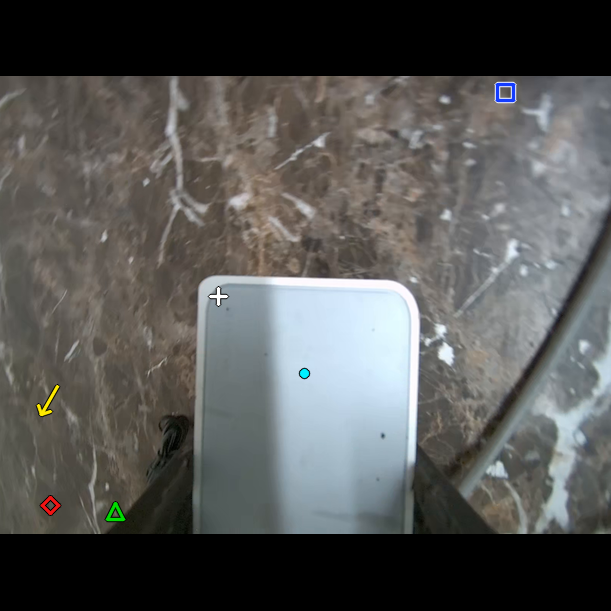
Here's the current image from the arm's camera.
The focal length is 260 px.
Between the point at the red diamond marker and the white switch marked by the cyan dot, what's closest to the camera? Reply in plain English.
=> The white switch marked by the cyan dot, it seems.
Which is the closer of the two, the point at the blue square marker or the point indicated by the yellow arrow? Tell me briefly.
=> Closer: the point at the blue square marker
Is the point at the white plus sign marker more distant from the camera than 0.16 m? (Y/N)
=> N.
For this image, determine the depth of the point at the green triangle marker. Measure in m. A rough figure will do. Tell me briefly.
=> Roughly 0.06 m from the viewpoint.
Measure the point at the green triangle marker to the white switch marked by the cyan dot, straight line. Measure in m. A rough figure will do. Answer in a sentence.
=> It's about 0.06 m.
